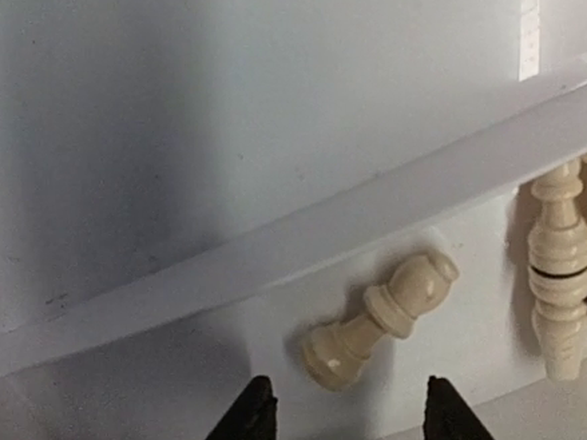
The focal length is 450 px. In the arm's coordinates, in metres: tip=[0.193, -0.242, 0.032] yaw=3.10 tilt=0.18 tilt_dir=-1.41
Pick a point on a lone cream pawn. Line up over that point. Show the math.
Lone cream pawn: at (376, 320)
Where the gripper would land: (352, 372)
Offset right in the image ~ 0.005 m
Offset up in the image ~ 0.015 m
Image right, in the arm's axes = (cos(yaw), sin(yaw)) = (cos(3.10), sin(3.10)) = (-0.999, 0.042)
Image up, in the arm's axes = (-sin(yaw), cos(yaw)) = (-0.042, -0.999)
Move = offset right * image right + offset up * image up = 0.005 * (-0.999, 0.042) + 0.015 * (-0.042, -0.999) = (-0.006, -0.015) m
Target = tip + move = (0.193, -0.242) + (-0.006, -0.015) = (0.187, -0.257) m
Distance to move = sqrt((-0.006)**2 + (-0.015)**2) = 0.016 m
Lined up already (within 0.02 m)? 0.016 < 0.02, so yes
